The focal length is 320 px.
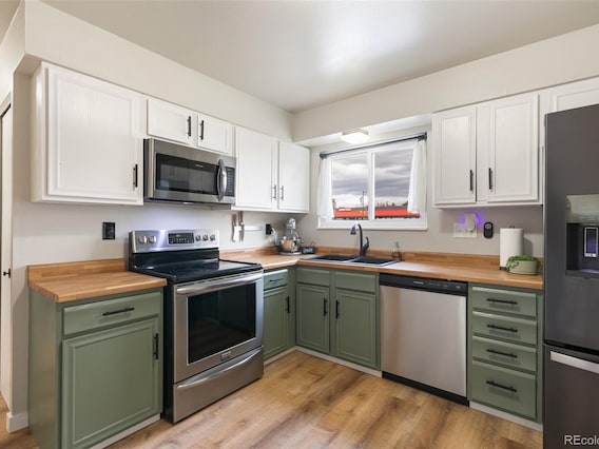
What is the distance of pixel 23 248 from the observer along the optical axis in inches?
74.0

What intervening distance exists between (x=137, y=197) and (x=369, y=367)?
221 centimetres

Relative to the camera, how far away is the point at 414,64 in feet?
8.06

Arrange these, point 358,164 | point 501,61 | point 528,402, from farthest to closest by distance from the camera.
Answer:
point 358,164, point 501,61, point 528,402

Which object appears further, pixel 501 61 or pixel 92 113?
pixel 501 61

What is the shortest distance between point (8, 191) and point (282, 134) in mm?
2310

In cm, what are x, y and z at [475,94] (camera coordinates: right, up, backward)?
(133, 99, -242)

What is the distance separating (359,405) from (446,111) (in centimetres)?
232

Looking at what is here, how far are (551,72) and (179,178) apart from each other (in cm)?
266

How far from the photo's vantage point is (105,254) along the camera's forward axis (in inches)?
87.5

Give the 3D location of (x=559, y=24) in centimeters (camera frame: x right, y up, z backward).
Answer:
(161, 124, -198)

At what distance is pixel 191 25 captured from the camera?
197 cm

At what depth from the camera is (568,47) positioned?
207 centimetres

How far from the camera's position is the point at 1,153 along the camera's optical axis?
7.42ft

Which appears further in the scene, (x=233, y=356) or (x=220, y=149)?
(x=220, y=149)

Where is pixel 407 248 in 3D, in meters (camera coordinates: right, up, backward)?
(1.03, -0.23, -3.05)

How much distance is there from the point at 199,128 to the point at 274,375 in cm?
210

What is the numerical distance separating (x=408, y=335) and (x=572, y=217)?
1288mm

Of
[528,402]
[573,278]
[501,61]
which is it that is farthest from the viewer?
[501,61]

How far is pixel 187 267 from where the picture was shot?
7.81 feet

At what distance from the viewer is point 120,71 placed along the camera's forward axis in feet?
6.85

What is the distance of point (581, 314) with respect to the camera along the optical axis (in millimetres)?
1574

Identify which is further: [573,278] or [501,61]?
[501,61]
